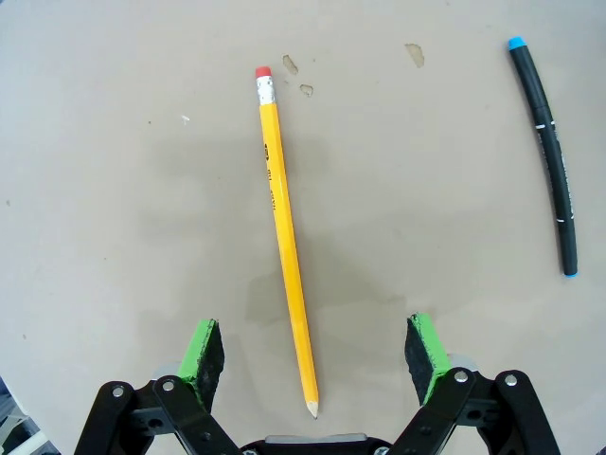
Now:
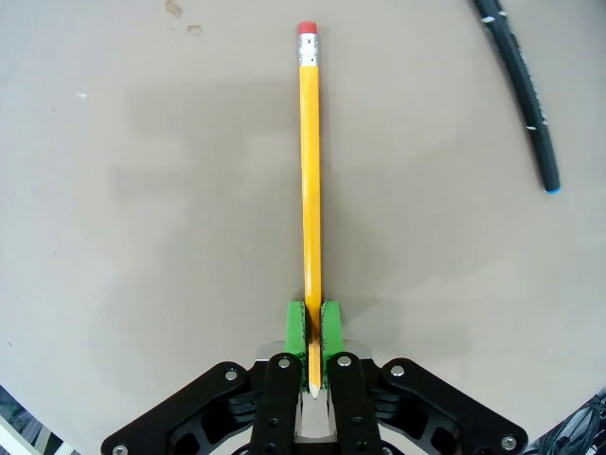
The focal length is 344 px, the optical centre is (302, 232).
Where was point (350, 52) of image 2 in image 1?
[431, 139]
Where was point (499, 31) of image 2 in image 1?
[548, 138]
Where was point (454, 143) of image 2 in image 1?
[499, 227]
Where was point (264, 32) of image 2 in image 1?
[366, 107]
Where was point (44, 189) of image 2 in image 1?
[120, 195]
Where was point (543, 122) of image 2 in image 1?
[571, 217]
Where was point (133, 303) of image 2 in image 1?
[185, 324]
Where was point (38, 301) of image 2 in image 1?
[78, 302]
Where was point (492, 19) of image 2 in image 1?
[543, 126]
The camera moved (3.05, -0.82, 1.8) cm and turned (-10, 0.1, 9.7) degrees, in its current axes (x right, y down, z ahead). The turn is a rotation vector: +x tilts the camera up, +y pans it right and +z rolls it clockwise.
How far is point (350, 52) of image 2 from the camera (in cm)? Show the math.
Match in image 1: (431, 139)
Lens distortion: too large to triangulate
Depth by eye ≈ 11.8 cm
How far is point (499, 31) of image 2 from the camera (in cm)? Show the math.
Match in image 1: (548, 138)
Lens distortion: too large to triangulate
Depth by eye ≈ 10.6 cm
